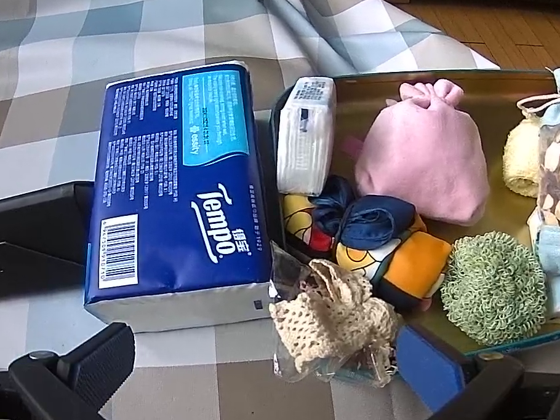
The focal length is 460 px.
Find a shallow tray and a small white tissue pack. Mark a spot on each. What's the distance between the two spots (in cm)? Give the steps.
Shallow tray: at (485, 83), depth ~ 31.5 cm
Small white tissue pack: at (307, 136), depth ~ 23.7 cm
Difference across the image ~ 16.0 cm
Depth difference = 31.5 - 23.7 = 7.8 cm
Straight-line distance = sqrt(difference across the image**2 + depth difference**2) = sqrt(16.0**2 + 7.8**2) = 17.8 cm
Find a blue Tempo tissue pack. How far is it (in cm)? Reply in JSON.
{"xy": [178, 191], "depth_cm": 23.3}
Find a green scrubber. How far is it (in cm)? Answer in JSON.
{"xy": [495, 293], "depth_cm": 20.7}
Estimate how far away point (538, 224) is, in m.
0.25
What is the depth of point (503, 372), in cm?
8.6
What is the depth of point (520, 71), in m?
0.31
